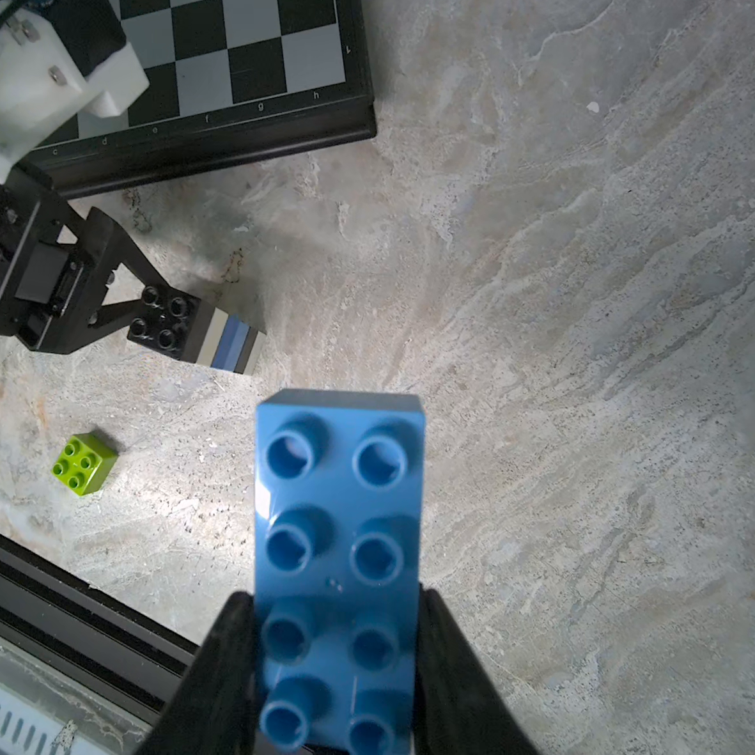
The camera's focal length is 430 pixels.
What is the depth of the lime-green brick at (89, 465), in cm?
30.6
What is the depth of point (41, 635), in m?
0.339
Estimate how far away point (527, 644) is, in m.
0.305
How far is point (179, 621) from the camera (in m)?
0.329
